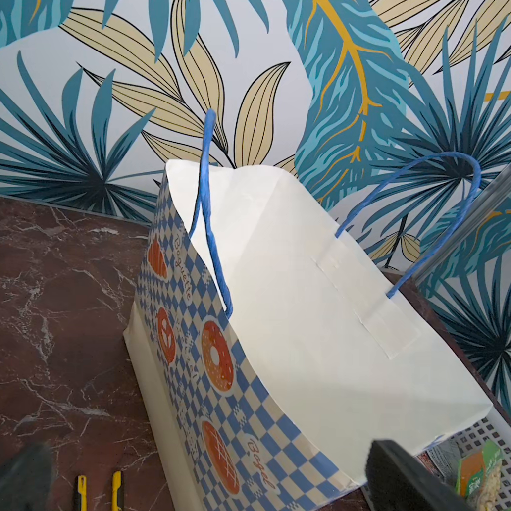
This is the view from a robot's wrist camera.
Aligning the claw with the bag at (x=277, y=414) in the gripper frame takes 3.8 centimeters to the right and 6.4 centimeters down.
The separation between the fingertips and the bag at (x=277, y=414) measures 10.1 centimeters.
